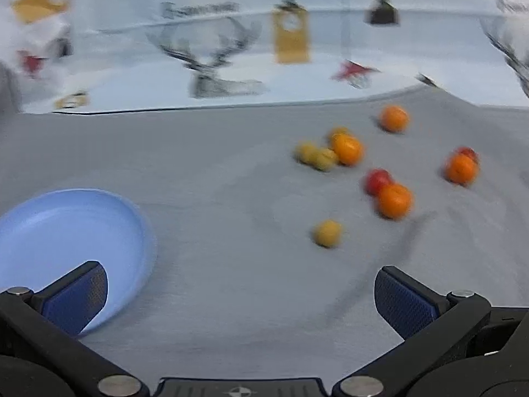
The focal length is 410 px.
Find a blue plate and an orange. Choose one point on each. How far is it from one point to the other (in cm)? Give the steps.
Blue plate: pixel (54, 232), depth ≈ 40.6 cm
Orange: pixel (393, 199), depth ≈ 40.8 cm
Difference in the image plane ≈ 36.0 cm
Depth difference = 40.8 - 40.6 = 0.2 cm
Total distance = √(difference in the image plane² + depth difference²) = √(36.0² + 0.2²) = 36.0 cm
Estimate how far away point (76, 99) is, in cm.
64.9
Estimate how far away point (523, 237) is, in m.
0.368
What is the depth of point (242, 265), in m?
0.380
